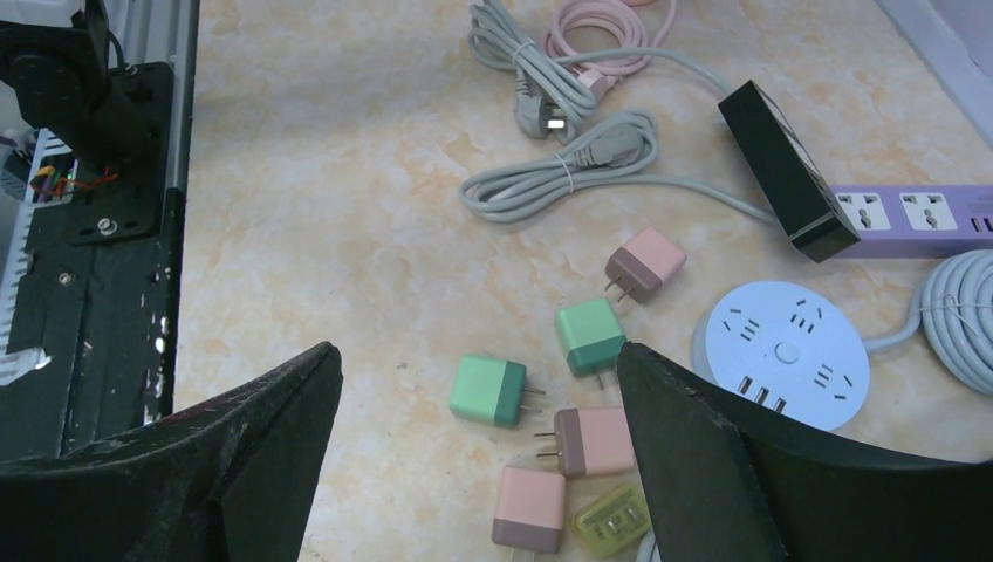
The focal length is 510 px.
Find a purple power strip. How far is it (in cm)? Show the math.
Pixel: (915, 221)
Edge pixels: (912, 187), (912, 258)
Apparent span = 258 - 187 = 71 px
True span ≈ 5.6 cm
Distance from the camera = focal length * true span / apparent span = 510 * 5.6 / 71 = 40.2 cm
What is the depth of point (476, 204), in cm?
39.6
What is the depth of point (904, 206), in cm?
38.4
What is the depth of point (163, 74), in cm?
48.0
